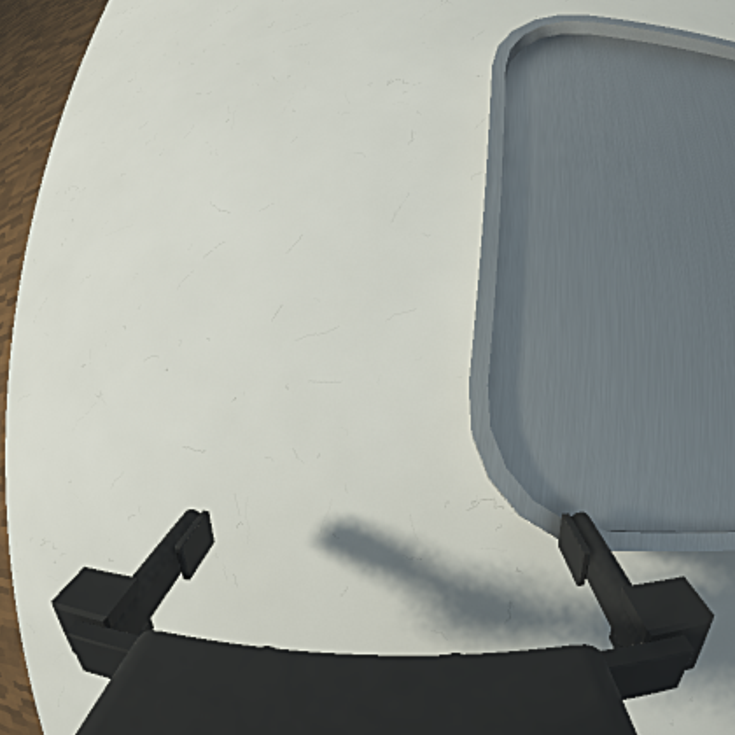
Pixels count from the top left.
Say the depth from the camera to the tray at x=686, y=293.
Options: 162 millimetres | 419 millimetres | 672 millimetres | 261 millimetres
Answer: 162 millimetres
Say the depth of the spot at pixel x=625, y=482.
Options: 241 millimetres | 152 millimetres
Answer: 152 millimetres
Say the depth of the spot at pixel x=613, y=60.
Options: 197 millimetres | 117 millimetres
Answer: 197 millimetres
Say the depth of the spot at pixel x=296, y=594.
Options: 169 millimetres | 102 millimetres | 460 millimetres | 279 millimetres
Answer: 169 millimetres
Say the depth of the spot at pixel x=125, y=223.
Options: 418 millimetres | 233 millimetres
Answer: 233 millimetres
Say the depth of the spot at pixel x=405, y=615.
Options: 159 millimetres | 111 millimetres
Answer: 159 millimetres
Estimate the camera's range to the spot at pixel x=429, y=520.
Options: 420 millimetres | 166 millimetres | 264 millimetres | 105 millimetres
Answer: 166 millimetres
